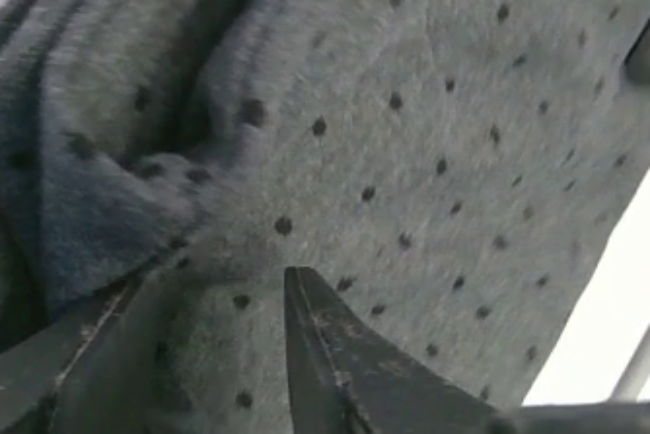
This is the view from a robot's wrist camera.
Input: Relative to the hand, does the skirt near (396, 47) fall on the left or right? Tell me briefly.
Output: Relative to the gripper, the skirt near (396, 47) is on the right.
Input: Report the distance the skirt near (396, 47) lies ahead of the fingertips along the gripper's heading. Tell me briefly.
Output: The approach-axis offset between the TCP and the skirt near (396, 47) is 3.9 centimetres.
